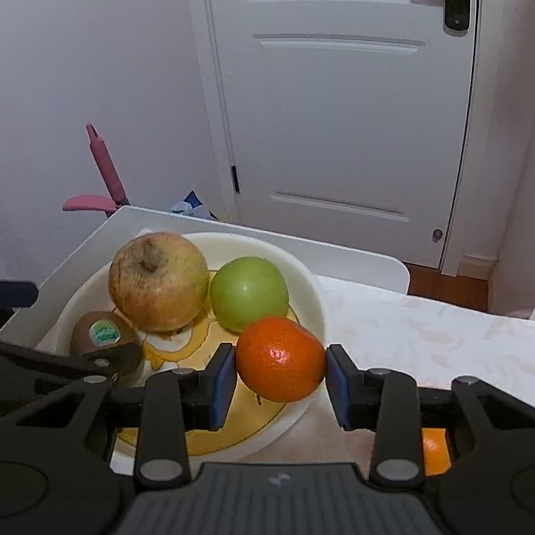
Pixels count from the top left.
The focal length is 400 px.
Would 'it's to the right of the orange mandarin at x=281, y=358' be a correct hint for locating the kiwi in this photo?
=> no
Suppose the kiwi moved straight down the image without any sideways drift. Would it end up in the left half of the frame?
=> yes
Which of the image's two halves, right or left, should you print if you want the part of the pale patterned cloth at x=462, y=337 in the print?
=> right
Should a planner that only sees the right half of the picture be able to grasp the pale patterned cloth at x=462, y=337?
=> yes
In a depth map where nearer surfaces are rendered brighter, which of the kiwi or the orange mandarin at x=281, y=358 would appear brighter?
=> the orange mandarin
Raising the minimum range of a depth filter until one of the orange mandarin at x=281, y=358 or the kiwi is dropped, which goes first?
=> the orange mandarin
